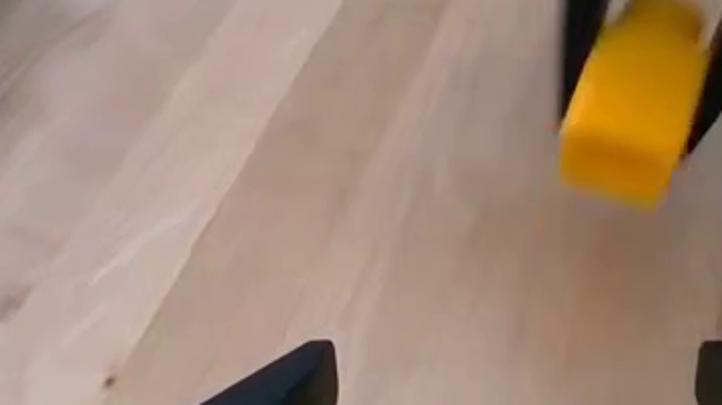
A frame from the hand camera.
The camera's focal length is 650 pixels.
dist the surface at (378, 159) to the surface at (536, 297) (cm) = 8
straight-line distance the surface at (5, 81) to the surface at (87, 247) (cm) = 10
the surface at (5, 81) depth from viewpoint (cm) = 31
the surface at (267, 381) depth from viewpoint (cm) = 9
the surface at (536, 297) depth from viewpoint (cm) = 22
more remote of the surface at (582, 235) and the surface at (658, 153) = surface at (582, 235)
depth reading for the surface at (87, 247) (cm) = 26
